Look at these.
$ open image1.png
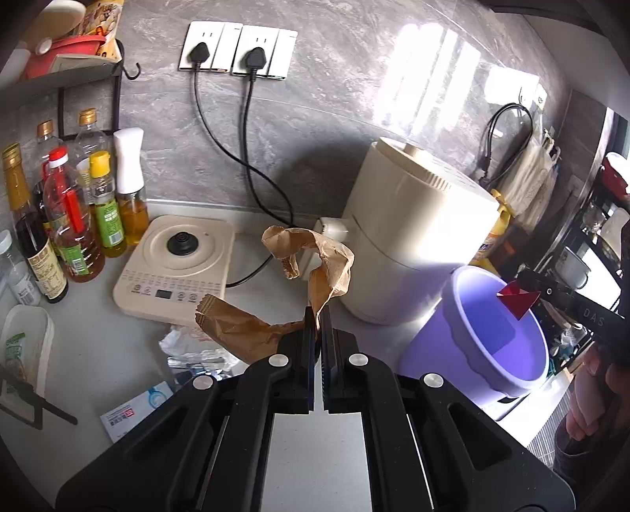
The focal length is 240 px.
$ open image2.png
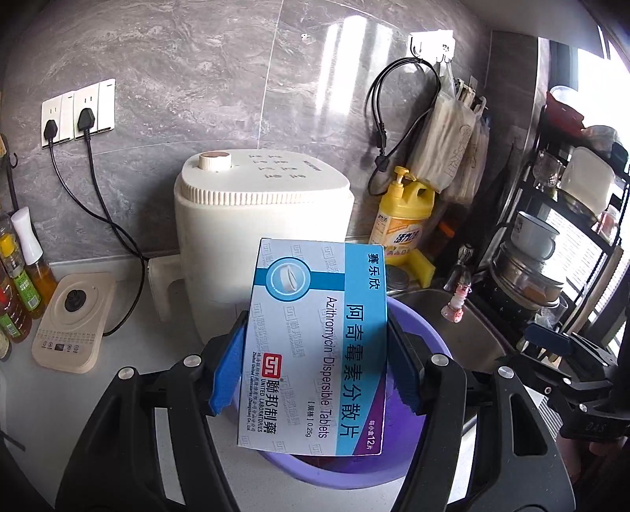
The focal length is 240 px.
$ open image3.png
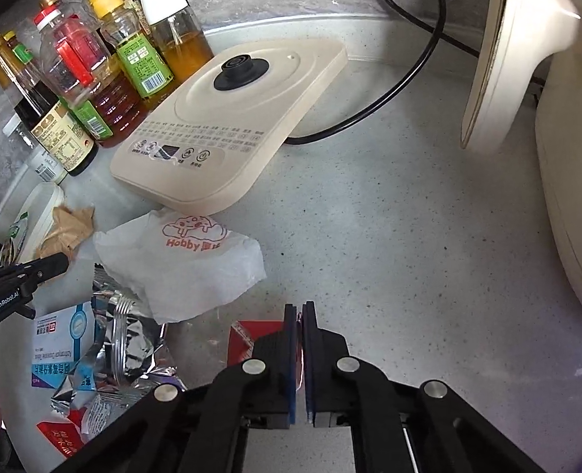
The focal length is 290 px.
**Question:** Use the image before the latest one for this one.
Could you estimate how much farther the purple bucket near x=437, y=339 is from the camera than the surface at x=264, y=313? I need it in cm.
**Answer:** 10.0

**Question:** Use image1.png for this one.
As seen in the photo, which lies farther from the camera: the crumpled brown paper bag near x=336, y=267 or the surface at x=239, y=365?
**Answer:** surface at x=239, y=365

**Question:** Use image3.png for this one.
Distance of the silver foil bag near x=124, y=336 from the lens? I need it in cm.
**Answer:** 11.4

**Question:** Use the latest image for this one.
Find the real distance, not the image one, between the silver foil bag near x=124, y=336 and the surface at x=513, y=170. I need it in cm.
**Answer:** 25.6

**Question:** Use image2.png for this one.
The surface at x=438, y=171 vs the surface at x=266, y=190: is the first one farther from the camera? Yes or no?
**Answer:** Yes.

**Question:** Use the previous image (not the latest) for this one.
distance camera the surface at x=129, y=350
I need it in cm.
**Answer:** 28.0

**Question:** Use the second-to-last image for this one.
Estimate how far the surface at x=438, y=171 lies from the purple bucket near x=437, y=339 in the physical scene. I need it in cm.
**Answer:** 40.0

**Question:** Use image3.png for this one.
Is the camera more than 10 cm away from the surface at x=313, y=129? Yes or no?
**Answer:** Yes.

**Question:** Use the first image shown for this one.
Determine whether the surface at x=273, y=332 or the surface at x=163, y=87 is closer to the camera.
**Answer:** surface at x=273, y=332

